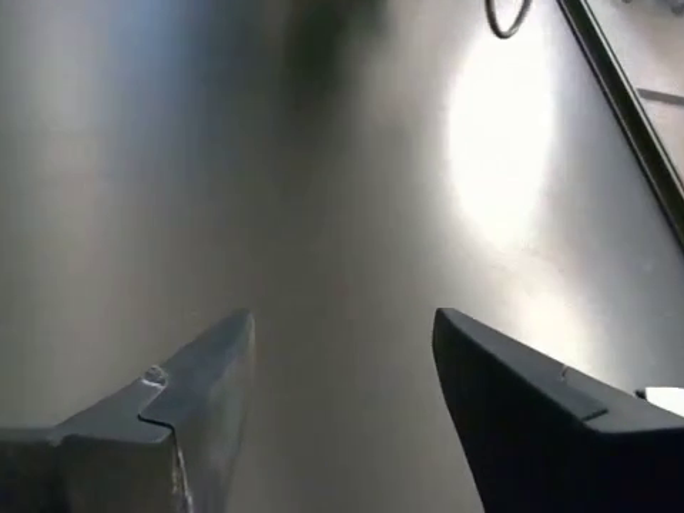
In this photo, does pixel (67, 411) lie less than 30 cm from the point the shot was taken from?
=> Yes.
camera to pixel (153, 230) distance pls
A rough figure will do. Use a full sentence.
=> Pixel (153, 230) has a depth from the camera of 27 cm.
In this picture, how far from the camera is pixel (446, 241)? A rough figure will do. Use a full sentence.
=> From the lens, pixel (446, 241) is about 38 cm away.
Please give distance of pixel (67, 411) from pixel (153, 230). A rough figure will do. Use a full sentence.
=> A straight line from pixel (67, 411) to pixel (153, 230) would be 11 cm long.
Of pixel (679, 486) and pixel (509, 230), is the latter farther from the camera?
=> Yes.
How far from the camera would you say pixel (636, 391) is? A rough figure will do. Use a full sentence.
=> Looking through the camera, pixel (636, 391) is about 41 cm away.
